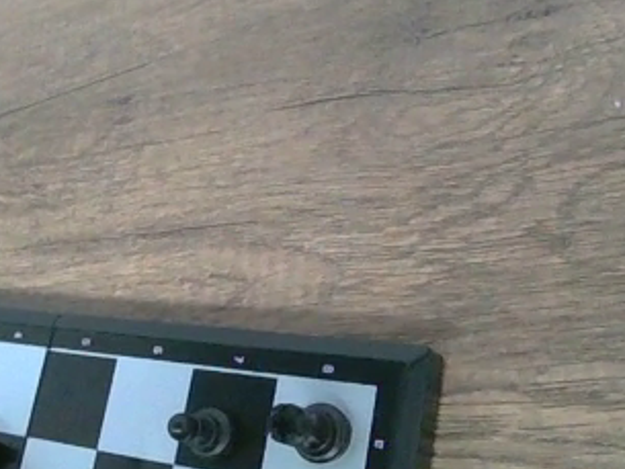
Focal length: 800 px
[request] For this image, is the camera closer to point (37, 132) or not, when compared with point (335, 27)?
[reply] No
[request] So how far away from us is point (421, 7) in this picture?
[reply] Looking through the camera, point (421, 7) is about 29.3cm away.
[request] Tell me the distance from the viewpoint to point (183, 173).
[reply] The picture puts point (183, 173) at a depth of 31.2cm.
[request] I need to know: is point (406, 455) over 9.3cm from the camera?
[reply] Yes
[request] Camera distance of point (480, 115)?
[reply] Along the camera's viewing axis, point (480, 115) is 26.8cm out.
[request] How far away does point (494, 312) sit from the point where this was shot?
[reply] As far as I can tell, point (494, 312) is 24.3cm from the camera.
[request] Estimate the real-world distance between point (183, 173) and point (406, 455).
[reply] The distance from point (183, 173) to point (406, 455) is 14.6cm.
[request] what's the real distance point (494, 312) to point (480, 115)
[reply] The segment joining point (494, 312) and point (480, 115) has a length of 6.7cm.
